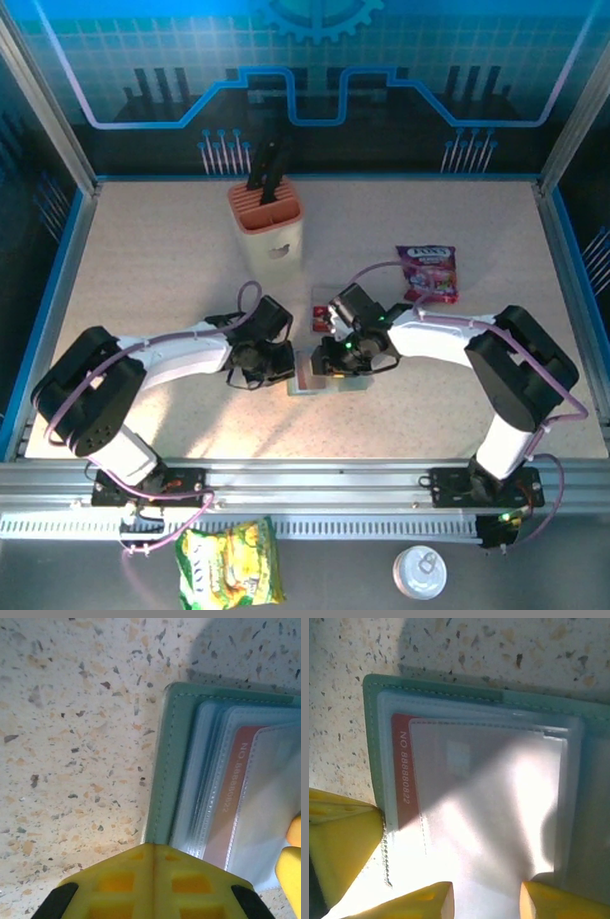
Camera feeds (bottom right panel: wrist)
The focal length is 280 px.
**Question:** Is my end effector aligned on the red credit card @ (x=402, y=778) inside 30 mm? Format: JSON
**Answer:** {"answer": false}

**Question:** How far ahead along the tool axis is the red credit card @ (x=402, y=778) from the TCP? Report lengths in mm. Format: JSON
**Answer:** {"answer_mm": 30}

